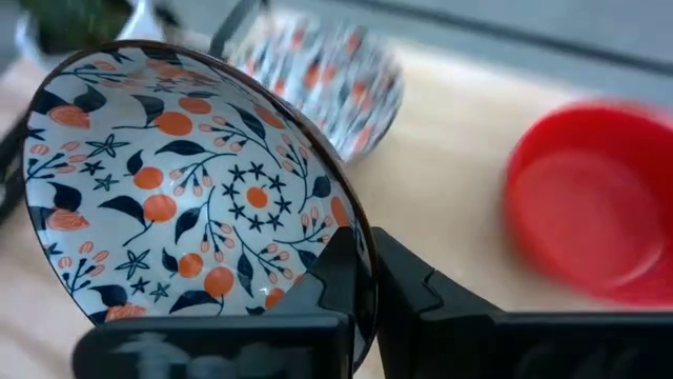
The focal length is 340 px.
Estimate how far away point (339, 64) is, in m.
0.271
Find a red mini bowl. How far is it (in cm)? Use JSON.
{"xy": [590, 184], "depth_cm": 23.1}
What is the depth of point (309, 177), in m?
0.127
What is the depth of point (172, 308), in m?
0.148
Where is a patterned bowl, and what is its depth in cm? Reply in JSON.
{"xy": [192, 200], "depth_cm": 15.1}
